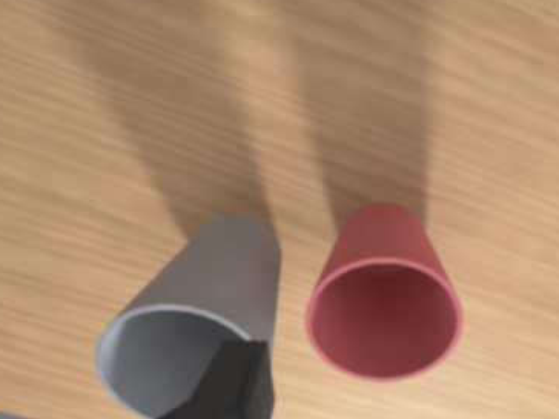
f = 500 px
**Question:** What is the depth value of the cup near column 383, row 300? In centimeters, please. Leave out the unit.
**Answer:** 31.6

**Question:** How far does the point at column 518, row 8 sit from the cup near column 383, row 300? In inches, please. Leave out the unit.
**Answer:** 7.5

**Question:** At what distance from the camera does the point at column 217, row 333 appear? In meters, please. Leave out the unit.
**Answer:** 0.326

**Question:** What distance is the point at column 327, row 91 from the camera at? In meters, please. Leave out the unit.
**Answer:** 0.290

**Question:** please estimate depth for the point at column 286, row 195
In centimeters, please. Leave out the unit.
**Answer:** 32.5

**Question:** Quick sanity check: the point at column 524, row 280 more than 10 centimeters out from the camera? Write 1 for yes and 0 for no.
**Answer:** 1

